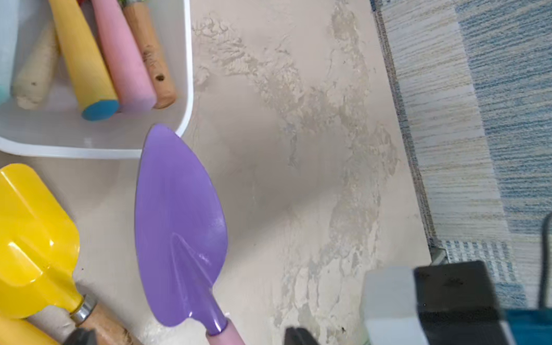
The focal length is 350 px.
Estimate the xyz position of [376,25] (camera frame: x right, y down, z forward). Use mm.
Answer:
(184, -269, 727)

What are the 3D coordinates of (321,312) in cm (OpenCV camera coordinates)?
(4.7, 15.6, 45.8)

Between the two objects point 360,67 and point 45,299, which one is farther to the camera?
point 360,67

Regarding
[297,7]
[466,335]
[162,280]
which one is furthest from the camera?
[297,7]

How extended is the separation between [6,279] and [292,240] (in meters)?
0.304

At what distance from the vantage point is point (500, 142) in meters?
0.676

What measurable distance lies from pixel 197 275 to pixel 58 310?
0.411ft

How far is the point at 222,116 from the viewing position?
1.196 ft

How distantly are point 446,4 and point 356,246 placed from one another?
0.426 m

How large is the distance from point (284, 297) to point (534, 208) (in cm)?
47.8

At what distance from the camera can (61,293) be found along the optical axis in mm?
210

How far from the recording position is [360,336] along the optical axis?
20.29 inches

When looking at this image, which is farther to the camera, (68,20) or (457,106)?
(457,106)

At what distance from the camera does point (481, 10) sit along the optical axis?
64.3 centimetres

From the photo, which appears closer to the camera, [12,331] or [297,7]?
[12,331]

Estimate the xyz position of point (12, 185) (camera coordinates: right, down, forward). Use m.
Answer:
(-0.160, 0.008, 0.183)

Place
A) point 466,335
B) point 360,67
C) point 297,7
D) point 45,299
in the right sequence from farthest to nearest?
1. point 360,67
2. point 297,7
3. point 45,299
4. point 466,335

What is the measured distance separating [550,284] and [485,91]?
0.305 meters

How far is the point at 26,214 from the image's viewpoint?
0.190 metres

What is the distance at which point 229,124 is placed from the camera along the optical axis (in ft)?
1.219

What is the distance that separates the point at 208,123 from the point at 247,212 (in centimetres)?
9.9

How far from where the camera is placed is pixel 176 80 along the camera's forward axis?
0.259m

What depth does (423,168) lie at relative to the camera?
2.478ft
